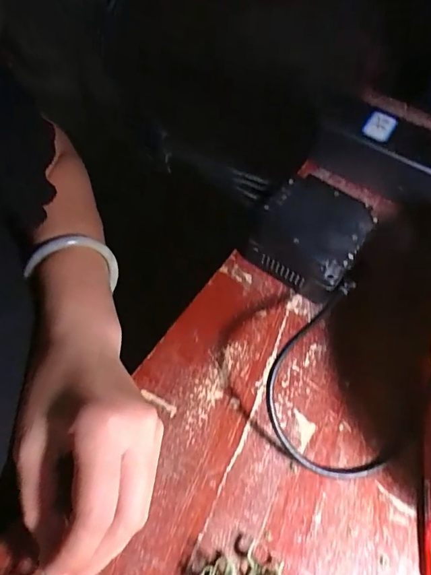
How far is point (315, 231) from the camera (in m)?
0.317
